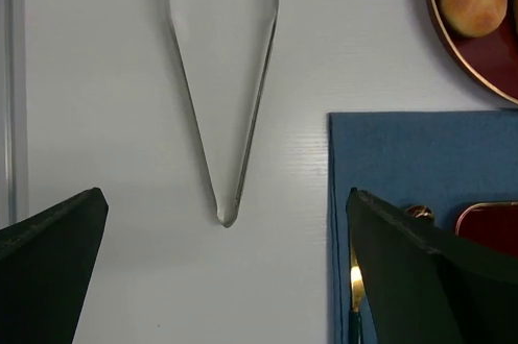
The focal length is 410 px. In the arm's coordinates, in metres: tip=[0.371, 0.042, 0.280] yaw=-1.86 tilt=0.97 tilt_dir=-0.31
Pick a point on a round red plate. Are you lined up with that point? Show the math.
Round red plate: at (494, 58)
Spot straight below the gripper: (228, 191)
Gap right in the image ≈ 0.283 m
Gap up in the image ≈ 0.135 m
Image right, in the arm's axes = (cos(yaw), sin(yaw)) = (cos(-1.86), sin(-1.86)) = (-0.285, -0.958)
Image up, in the arm's axes = (-sin(yaw), cos(yaw)) = (0.958, -0.285)
Move = gap right · image right + gap up · image up = 0.283 · (-0.285, -0.958) + 0.135 · (0.958, -0.285) = (0.049, -0.310) m
Goal = tip + move = (0.371, 0.042) + (0.049, -0.310) = (0.420, -0.268) m
Distance to move = √(0.049² + (-0.310)²) = 0.314 m
Lined up (within 0.02 m)? 0.314 ≥ 0.02, so no
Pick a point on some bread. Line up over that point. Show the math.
Bread: at (473, 0)
Spot straight below the gripper: (228, 191)
Gap right in the image ≈ 0.241 m
Gap up in the image ≈ 0.182 m
Image right, in the arm's axes = (cos(yaw), sin(yaw)) = (cos(-1.86), sin(-1.86)) = (-0.285, -0.958)
Image up, in the arm's axes = (-sin(yaw), cos(yaw)) = (0.958, -0.285)
Move = gap right · image right + gap up · image up = 0.241 · (-0.285, -0.958) + 0.182 · (0.958, -0.285) = (0.106, -0.283) m
Goal = tip + move = (0.371, 0.042) + (0.106, -0.283) = (0.477, -0.241) m
Distance to move = √(0.106² + (-0.283)²) = 0.302 m
Lined up already (within 0.02 m)? 0.302 ≥ 0.02, so no
